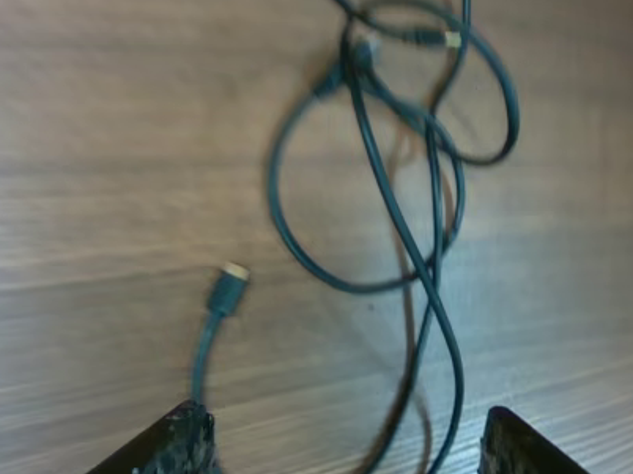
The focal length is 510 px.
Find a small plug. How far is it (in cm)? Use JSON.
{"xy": [233, 277], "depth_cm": 27.6}
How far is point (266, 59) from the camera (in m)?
0.29
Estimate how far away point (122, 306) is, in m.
0.26
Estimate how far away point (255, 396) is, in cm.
28.8
